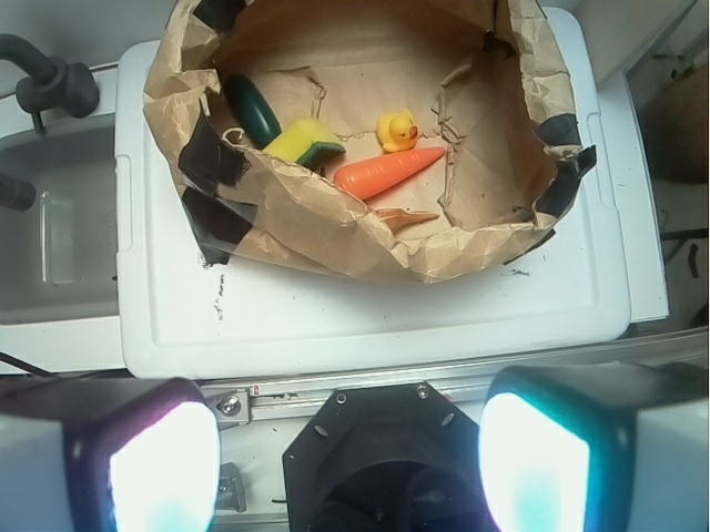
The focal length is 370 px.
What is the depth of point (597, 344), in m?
0.282
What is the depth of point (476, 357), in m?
0.282
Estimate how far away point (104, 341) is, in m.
0.298
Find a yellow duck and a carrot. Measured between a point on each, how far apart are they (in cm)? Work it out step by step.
Yellow duck: pixel (397, 132), depth ≈ 27.7 cm
Carrot: pixel (366, 177), depth ≈ 27.8 cm
Difference in the image plane ≈ 4.2 cm
Depth difference = 27.8 - 27.7 = 0.1 cm
Total distance = sqrt(difference in the image plane^2 + depth difference^2) = sqrt(4.2^2 + 0.1^2) = 4.2 cm
